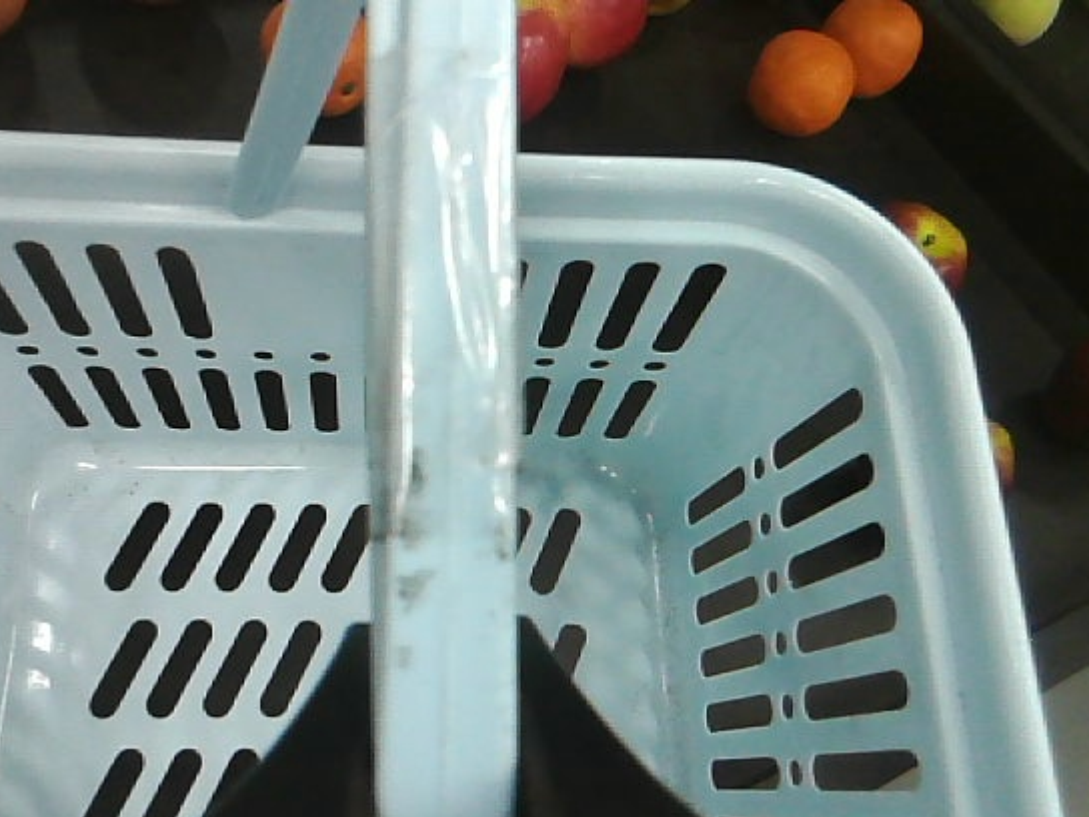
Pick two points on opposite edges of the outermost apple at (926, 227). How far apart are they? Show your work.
Real size ≈ 5.8 cm
Opposite edges: (903, 200), (966, 273)
Apparent size = √((966 − 903)² + (273 − 200)²) = 96 px
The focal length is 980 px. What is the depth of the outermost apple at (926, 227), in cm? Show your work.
Depth = focal length × real size ÷ apparent size = 980 × 5.8 ÷ 96 = 59.2 cm
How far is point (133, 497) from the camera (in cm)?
34.1
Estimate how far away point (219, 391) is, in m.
0.32
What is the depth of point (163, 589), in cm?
33.2
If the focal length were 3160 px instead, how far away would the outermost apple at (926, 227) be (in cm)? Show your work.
Depth = focal length × real size ÷ apparent size = 3160 × 5.8 ÷ 96 = 190.9 cm
